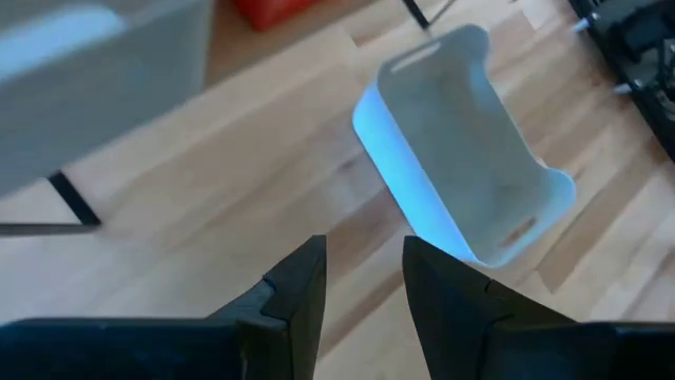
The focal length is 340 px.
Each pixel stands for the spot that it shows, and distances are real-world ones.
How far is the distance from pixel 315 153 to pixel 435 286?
266 mm

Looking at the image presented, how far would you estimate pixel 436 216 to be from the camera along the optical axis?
29.8cm

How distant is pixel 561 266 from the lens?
404 millimetres

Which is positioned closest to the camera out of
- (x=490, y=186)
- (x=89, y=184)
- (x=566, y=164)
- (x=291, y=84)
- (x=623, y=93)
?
(x=89, y=184)

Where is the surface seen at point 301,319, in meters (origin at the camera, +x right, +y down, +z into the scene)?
(-0.007, 0.024, 0.064)

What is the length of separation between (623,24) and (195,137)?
0.57 meters

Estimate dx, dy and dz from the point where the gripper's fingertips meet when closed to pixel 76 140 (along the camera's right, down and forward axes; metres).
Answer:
(-0.112, -0.039, 0.021)

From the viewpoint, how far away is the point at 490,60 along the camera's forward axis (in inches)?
16.50

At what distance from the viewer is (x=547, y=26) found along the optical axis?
45.8cm

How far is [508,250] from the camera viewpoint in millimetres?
290

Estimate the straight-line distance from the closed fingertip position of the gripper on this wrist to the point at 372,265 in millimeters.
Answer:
232

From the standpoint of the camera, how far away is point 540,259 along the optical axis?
1.299 ft

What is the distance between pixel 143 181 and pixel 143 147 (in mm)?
29

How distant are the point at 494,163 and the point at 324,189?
8.03 inches

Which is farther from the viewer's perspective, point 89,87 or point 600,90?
point 600,90

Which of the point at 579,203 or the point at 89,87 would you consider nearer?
the point at 89,87

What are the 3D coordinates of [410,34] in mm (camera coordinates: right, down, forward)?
(81, -182, 389)

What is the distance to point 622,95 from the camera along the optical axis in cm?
48.3

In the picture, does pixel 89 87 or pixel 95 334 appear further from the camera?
pixel 89 87

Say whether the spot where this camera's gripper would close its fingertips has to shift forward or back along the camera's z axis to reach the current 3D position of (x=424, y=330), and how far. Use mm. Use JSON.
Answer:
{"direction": "back", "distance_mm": 22}

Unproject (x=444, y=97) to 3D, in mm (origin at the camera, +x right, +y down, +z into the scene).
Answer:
(118, -108, 387)

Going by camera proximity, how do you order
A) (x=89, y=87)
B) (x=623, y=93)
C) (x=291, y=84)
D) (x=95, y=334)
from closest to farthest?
(x=95, y=334) < (x=89, y=87) < (x=291, y=84) < (x=623, y=93)

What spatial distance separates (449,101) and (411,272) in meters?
0.33

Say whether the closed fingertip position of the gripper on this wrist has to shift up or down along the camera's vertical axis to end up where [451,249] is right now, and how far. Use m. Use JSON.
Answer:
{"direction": "down", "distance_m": 0.032}

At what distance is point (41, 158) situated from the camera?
126mm

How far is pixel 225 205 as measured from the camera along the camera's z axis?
0.995 ft

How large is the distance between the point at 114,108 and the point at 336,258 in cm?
23.5
